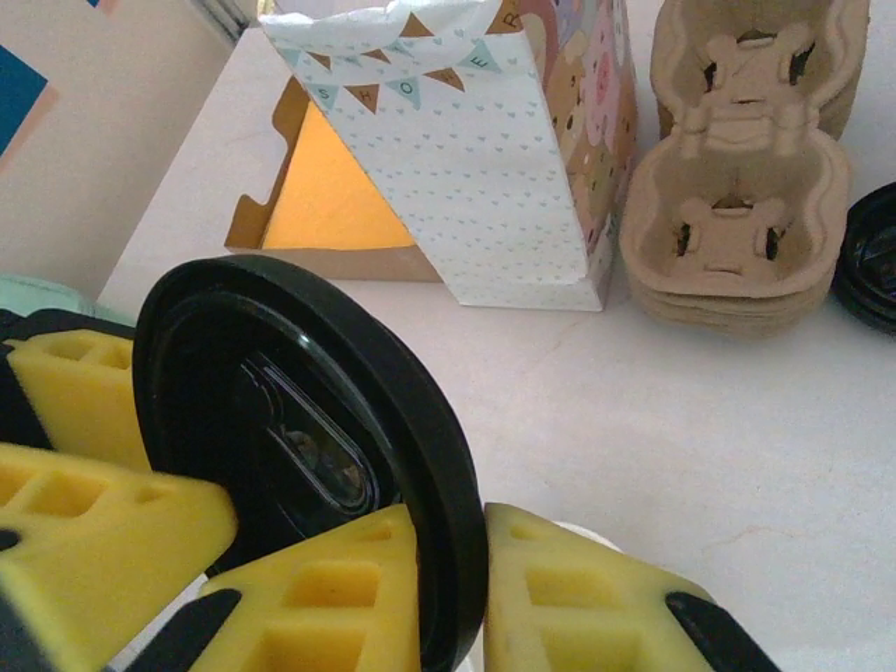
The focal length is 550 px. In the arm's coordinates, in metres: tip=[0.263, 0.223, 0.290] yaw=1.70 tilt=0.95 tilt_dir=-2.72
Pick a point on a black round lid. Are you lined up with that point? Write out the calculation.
Black round lid: at (275, 392)
Where the gripper would land if it went straight down: (453, 532)
Gap right in the image ≈ -0.042 m
Gap up in the image ≈ 0.031 m
Image right, in the arm's axes = (cos(yaw), sin(yaw)) = (cos(1.70), sin(1.70)) = (-0.129, 0.992)
Image up, in the arm's axes = (-sin(yaw), cos(yaw)) = (-0.992, -0.129)
Move = gap right · image right + gap up · image up = -0.042 · (-0.129, 0.992) + 0.031 · (-0.992, -0.129) = (-0.025, -0.046) m
Goal = tip + move = (0.263, 0.223) + (-0.025, -0.046) = (0.238, 0.177) m
Length of the move = √((-0.025)² + (-0.046)²) = 0.052 m
Lined up (within 0.02 m)? 0.052 ≥ 0.02, so no
